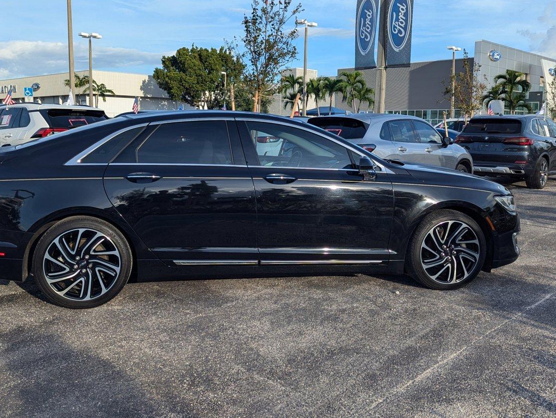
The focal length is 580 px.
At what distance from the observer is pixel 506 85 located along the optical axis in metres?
52.8

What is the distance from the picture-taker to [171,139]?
4695 mm

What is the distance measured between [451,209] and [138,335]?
290cm

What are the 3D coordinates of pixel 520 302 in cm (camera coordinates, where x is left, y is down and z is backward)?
(-200, 76, -490)

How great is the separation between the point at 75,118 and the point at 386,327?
8634mm

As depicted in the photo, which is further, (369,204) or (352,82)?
(352,82)

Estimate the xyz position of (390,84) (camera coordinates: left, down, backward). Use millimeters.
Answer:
(-12719, -14131, -65480)

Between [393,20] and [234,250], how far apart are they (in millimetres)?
9980

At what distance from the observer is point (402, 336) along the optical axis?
4085 mm

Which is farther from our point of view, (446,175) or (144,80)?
(144,80)

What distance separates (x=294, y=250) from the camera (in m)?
4.78

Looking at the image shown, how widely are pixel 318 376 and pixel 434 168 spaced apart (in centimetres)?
264

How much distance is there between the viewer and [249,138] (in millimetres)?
4832

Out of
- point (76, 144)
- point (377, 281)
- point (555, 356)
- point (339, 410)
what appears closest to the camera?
point (339, 410)

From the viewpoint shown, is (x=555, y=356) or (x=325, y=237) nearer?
(x=555, y=356)

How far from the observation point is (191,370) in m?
3.51

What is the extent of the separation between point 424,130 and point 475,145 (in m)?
3.05

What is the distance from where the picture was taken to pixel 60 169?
4382 millimetres

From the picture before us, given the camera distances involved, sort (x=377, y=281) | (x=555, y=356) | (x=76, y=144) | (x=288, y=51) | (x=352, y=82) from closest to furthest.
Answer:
(x=555, y=356)
(x=76, y=144)
(x=377, y=281)
(x=288, y=51)
(x=352, y=82)

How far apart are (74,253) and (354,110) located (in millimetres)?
64326

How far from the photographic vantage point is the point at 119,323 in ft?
13.9

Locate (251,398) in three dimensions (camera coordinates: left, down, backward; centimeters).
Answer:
(15, 103, -320)

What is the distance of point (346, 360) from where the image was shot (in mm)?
3691
